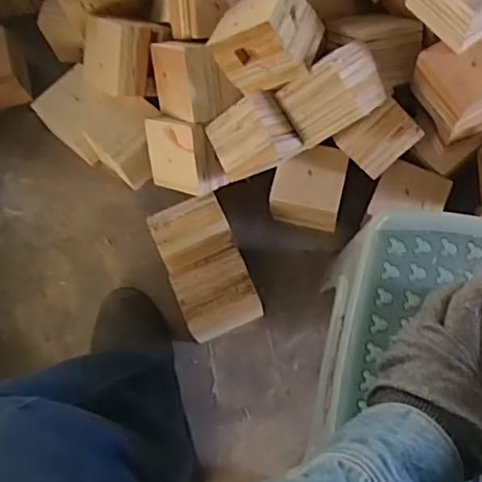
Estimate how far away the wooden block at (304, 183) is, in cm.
82.8
